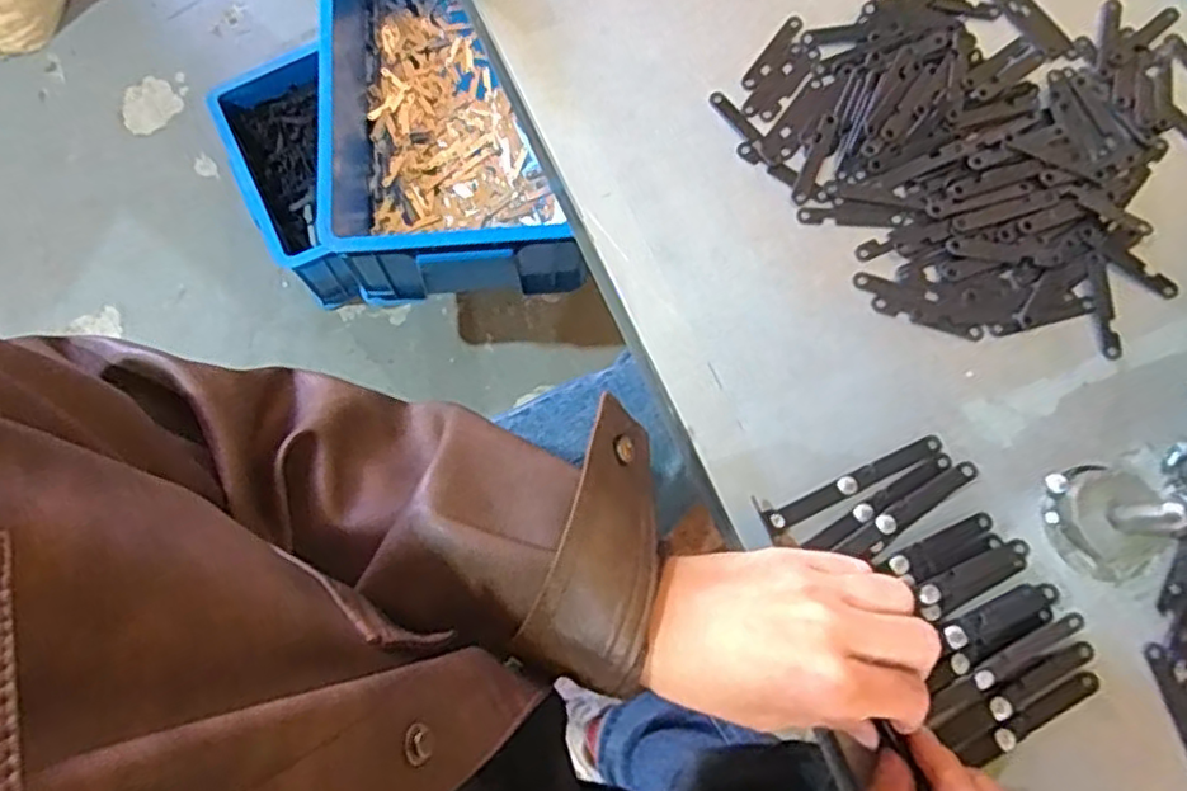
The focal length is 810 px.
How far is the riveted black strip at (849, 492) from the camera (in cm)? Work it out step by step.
Edge pixels: (764, 524), (942, 446)
Actual size ≈ 8.8 cm
Size in the image = sqrt((942 - 764)^2 + (524 - 446)^2) = 194 px
Depth = focal length * actual size / size in the image = 810 * 8.8 / 194 = 36.7 cm
